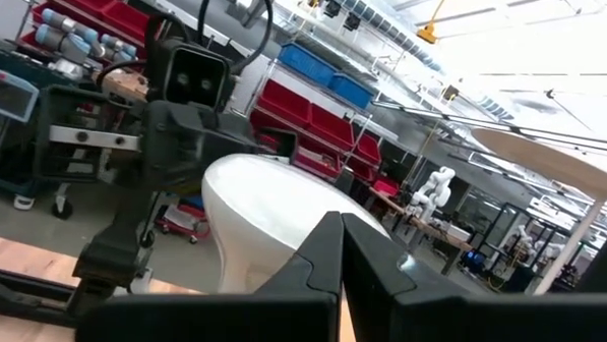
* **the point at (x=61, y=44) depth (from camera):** 1.90 m
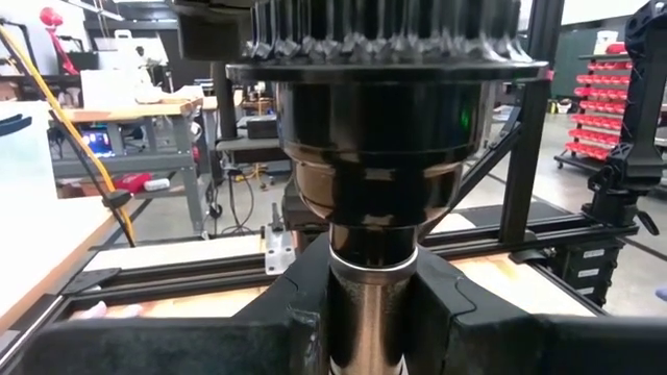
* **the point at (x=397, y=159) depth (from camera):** 0.06 m
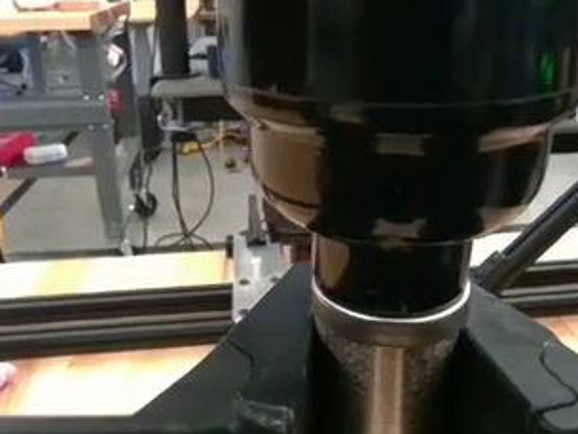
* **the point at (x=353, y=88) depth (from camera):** 0.06 m
